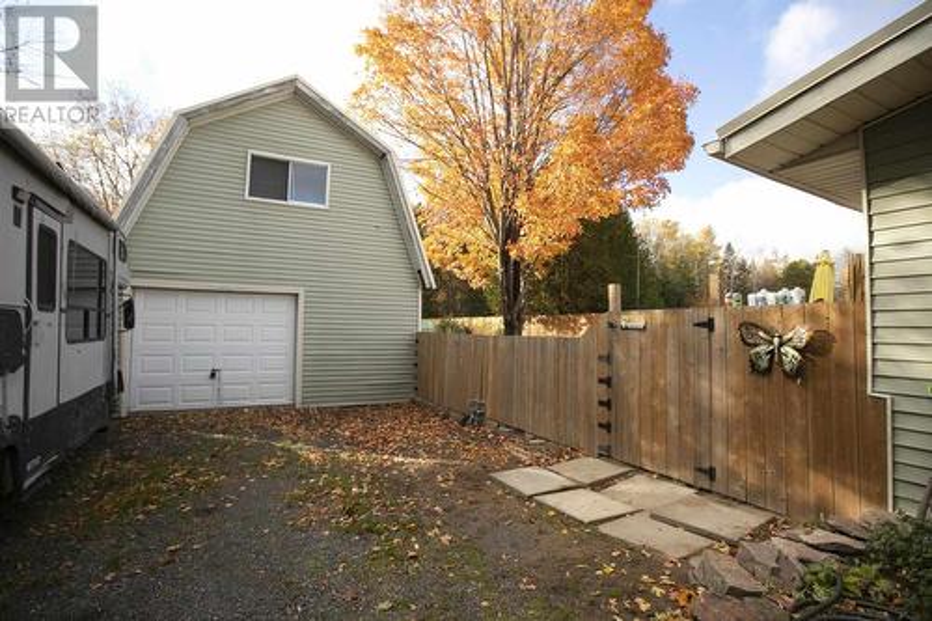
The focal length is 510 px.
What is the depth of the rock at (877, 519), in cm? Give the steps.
Opposite edges: (861, 526), (893, 512)
Physical span: about 24.3 cm
Span in pixels = sqrt((893 - 861)^2 + (526 - 512)^2) = 35 px
Distance = focal length * physical span / span in pixels = 510 * 24.3 / 35 = 354.1 cm
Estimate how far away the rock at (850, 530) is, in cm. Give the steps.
Opposite edges: (827, 520), (869, 534)
Physical span: about 31.2 cm
Span in pixels = sqrt((869 - 827)^2 + (534 - 520)^2) = 44 px
Distance = focal length * physical span / span in pixels = 510 * 31.2 / 44 = 361.6 cm
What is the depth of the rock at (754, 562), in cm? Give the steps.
Opposite edges: (735, 556), (777, 556)
Physical span: about 27.6 cm
Span in pixels = 777 - 735 = 42 px
Distance = focal length * physical span / span in pixels = 510 * 27.6 / 42 = 335.1 cm
